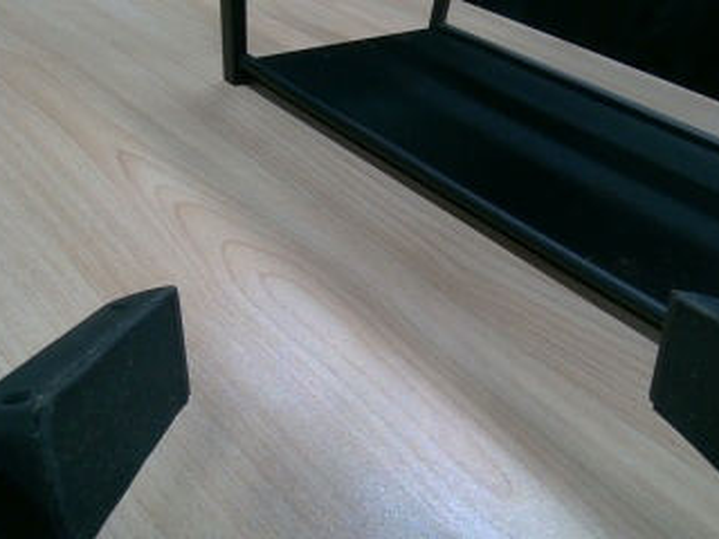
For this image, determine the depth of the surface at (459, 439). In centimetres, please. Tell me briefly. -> The surface at (459, 439) has a depth from the camera of 20.2 centimetres.
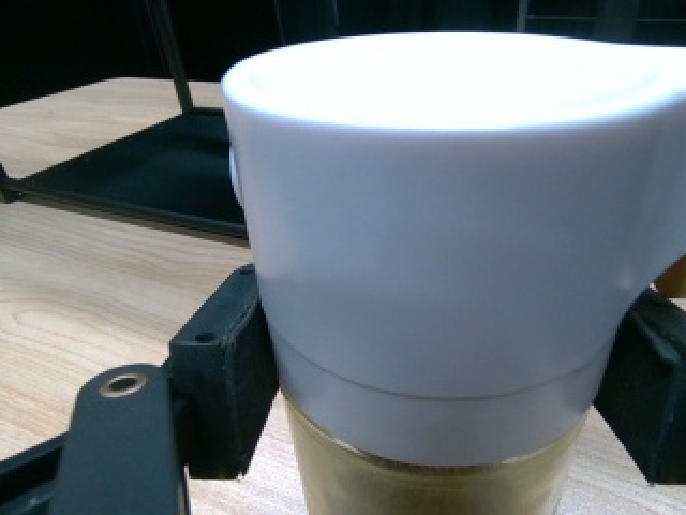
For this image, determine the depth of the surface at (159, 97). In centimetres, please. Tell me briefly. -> The surface at (159, 97) has a depth from the camera of 48.9 centimetres.
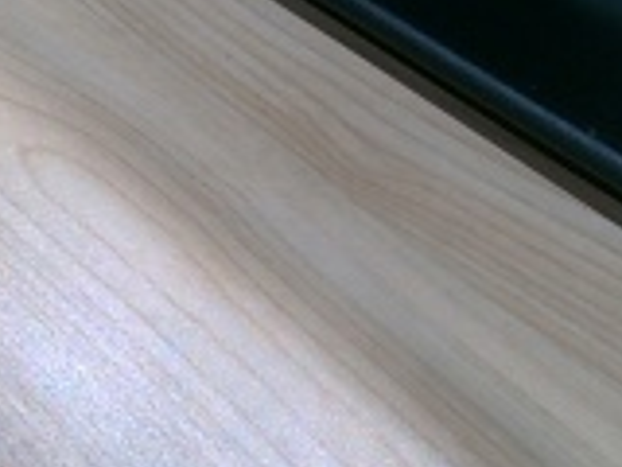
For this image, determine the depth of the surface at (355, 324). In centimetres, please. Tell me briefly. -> The surface at (355, 324) has a depth from the camera of 23.5 centimetres.
